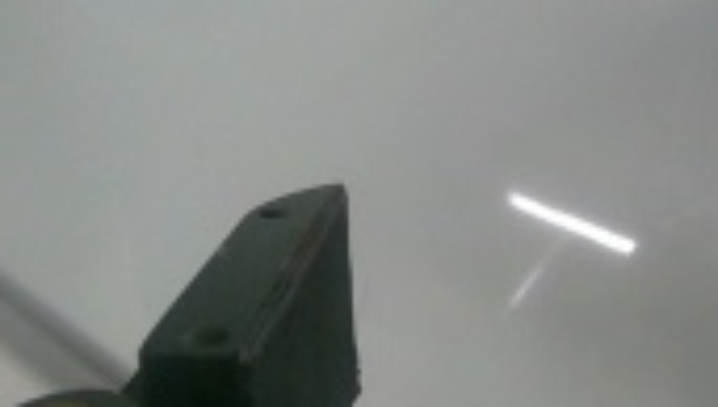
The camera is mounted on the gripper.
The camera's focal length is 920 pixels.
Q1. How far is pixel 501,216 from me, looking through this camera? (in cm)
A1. 19.5 cm.

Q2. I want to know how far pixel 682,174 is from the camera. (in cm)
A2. 17.1 cm.

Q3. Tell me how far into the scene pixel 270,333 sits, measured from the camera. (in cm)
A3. 7.7 cm.

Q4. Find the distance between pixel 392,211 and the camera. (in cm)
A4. 21.3 cm.

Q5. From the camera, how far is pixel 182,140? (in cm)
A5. 26.0 cm.

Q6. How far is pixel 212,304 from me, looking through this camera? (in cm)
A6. 8.1 cm.

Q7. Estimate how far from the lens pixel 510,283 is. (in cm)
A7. 19.2 cm.

